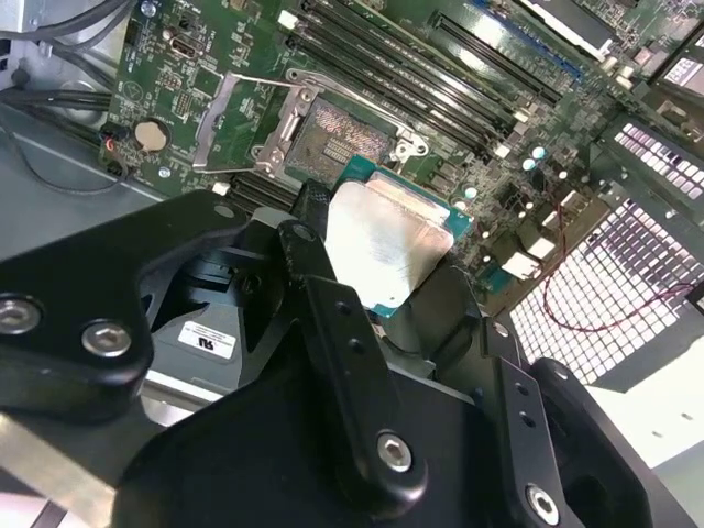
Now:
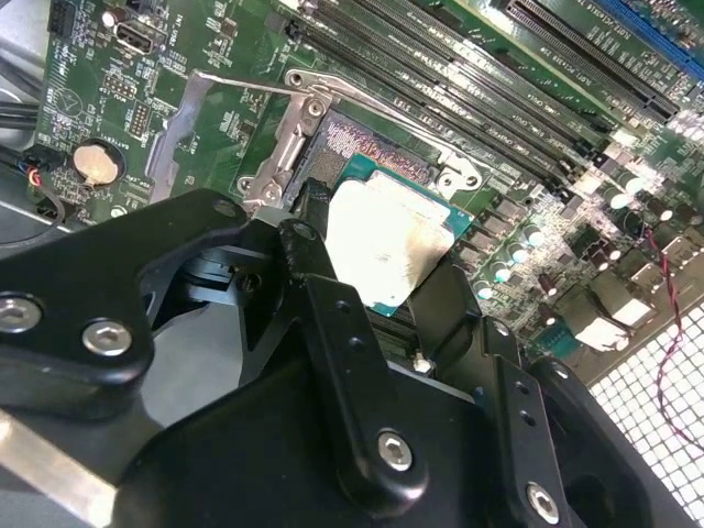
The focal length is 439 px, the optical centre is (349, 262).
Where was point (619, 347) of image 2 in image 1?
[535, 275]
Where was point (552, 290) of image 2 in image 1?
[485, 233]
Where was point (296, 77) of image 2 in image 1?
[293, 74]
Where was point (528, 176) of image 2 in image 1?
[462, 146]
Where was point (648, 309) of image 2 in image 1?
[553, 246]
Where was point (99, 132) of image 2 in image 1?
[153, 112]
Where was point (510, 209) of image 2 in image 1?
[450, 170]
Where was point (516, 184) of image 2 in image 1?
[454, 151]
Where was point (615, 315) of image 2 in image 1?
[531, 251]
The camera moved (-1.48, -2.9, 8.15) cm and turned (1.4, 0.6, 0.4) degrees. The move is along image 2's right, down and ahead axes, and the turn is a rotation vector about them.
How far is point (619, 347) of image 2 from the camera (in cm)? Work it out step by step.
Same point in image 1: (535, 275)
Lens distortion: small
With the camera's turn undone = (535, 275) rotated by (-1.4, -0.6, -0.4) degrees = (530, 284)
Shift in x = 530 - 619 = -89 px
Pixels from centre = 530 - 349 = 181 px
Depth = (focal length · move right - pixels from centre · move ahead) / shift = (439 · (-1.48) - 181 · 8.15) / (-89) = (-649.72 - 1475.15) / (-89) = -2124.87 / (-89) = 23.9 cm
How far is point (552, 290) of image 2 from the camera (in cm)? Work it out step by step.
Same point in image 1: (485, 233)
Lens distortion: small
With the camera's turn undone = (485, 233) rotated by (-1.4, -0.6, -0.4) degrees = (480, 243)
Shift in x = 480 - 552 = -72 px
Pixels from centre = 480 - 349 = 131 px
Depth = (focal length · move right - pixels from centre · move ahead) / shift = (439 · (-1.48) - 131 · 8.15) / (-72) = (-649.72 - 1067.65) / (-72) = -1717.37 / (-72) = 23.9 cm
